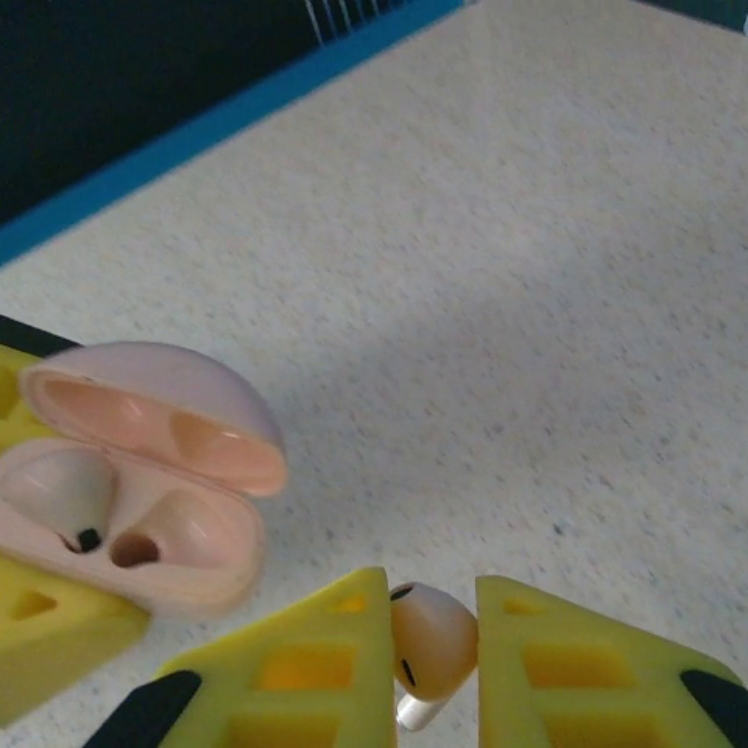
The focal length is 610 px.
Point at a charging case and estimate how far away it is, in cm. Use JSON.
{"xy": [184, 440], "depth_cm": 10.7}
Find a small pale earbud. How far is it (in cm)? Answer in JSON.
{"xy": [63, 490], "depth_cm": 9.9}
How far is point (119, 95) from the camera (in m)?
0.553
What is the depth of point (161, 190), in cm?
52.4
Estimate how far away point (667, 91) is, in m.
0.483
